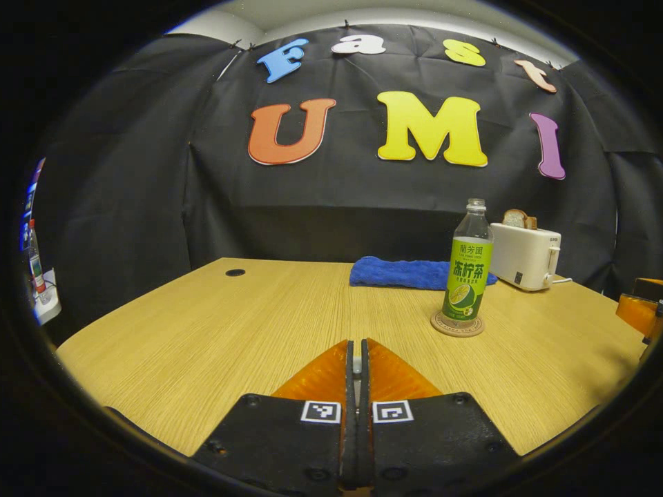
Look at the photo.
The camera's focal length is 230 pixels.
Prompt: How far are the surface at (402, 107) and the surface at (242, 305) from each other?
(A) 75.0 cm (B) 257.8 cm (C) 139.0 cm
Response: (A)

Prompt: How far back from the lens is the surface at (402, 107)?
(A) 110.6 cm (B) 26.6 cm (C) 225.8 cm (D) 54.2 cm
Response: (D)

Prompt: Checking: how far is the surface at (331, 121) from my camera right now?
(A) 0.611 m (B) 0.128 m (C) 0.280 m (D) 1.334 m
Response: (A)

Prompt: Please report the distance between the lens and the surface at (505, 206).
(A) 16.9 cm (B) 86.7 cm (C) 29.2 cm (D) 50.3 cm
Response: (D)

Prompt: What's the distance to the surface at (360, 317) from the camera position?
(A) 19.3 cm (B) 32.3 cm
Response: (B)

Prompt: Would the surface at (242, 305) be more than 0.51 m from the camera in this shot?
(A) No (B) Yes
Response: (A)

